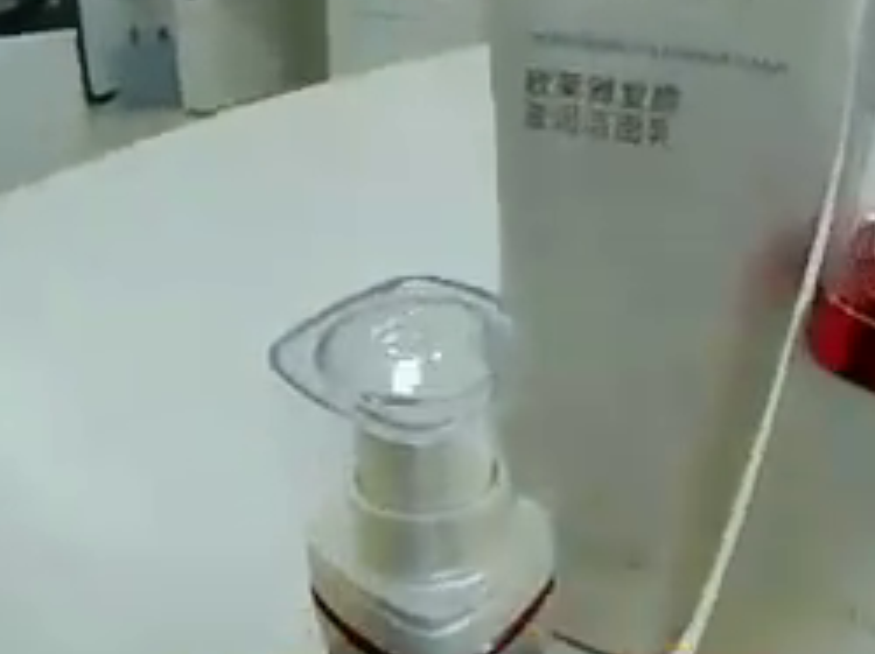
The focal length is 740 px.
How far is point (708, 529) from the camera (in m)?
0.115
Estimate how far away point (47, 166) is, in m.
1.800
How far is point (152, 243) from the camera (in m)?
0.408
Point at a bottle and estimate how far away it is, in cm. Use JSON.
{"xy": [428, 554], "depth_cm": 8.0}
